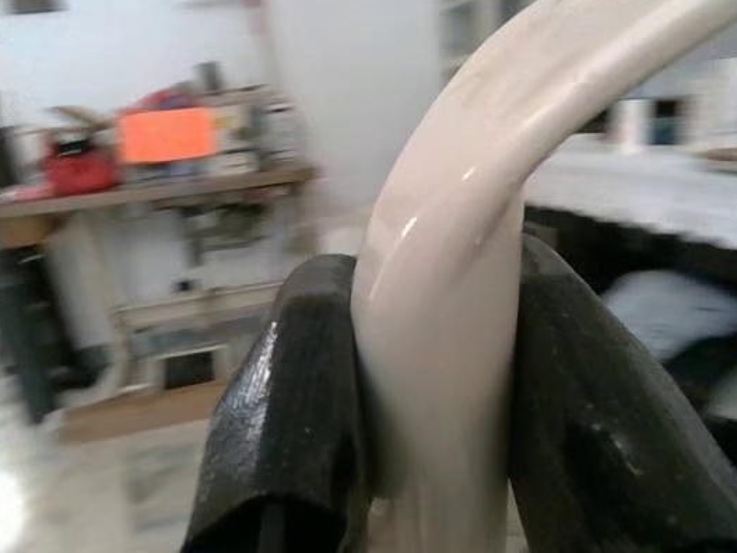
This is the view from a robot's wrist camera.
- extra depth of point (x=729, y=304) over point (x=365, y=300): 0.838 metres
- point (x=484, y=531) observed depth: 0.078 metres
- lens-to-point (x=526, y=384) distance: 0.065 metres
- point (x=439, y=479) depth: 0.072 metres
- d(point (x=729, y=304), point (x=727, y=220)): 0.157 metres
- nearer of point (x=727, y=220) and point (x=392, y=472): point (x=392, y=472)
